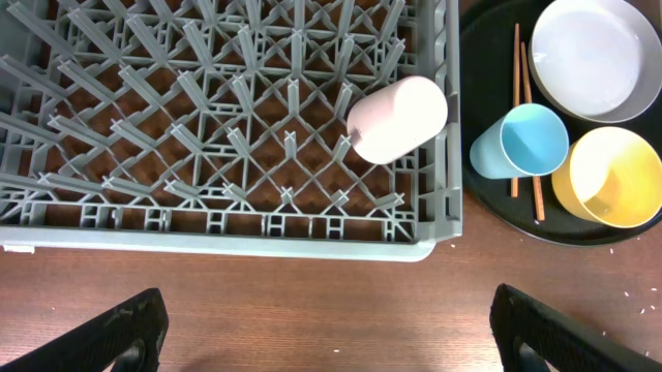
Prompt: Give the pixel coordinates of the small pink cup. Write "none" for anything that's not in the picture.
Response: 398,119

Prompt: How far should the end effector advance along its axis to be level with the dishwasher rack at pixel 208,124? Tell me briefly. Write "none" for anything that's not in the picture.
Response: 31.0 cm along the approach axis.

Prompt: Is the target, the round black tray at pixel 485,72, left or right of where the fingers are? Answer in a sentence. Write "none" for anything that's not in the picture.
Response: Pretty sure it's right.

